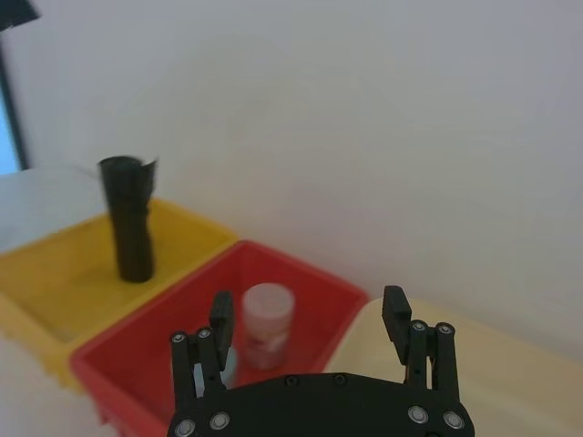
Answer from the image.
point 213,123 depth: 0.475 m
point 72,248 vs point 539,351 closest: point 539,351
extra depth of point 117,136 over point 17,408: 0.283 m
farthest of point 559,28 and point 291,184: point 291,184
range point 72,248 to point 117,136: 0.232 m
